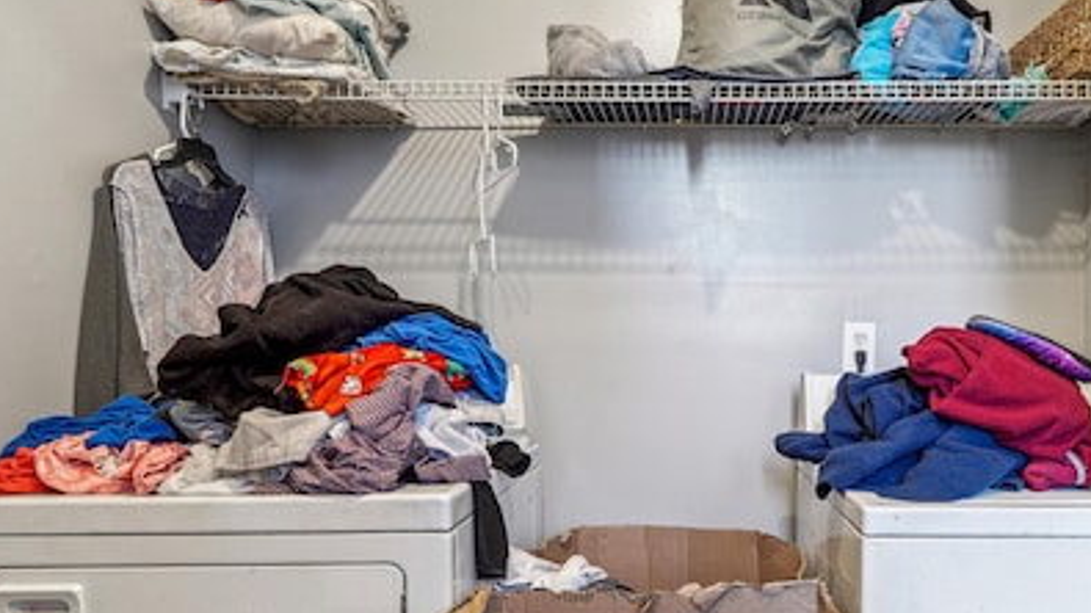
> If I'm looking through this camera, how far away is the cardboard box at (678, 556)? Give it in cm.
189 cm
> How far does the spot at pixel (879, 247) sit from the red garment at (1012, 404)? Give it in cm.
78 cm
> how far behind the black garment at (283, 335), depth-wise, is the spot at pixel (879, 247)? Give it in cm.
70 cm
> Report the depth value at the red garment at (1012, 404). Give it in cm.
142 cm
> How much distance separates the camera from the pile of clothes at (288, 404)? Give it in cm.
141 cm
